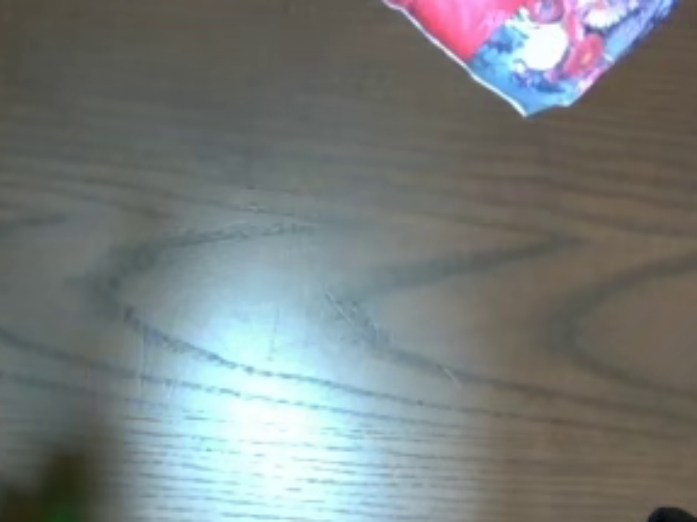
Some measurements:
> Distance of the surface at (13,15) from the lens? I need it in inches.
The depth is 11.9 inches.
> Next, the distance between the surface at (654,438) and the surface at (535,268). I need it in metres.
Close to 0.109 metres.
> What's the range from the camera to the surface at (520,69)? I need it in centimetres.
Estimated at 27.8 centimetres.
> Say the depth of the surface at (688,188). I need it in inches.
That's 14.1 inches.
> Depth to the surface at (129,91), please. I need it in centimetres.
Estimated at 31.6 centimetres.
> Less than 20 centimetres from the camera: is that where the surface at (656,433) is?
nope
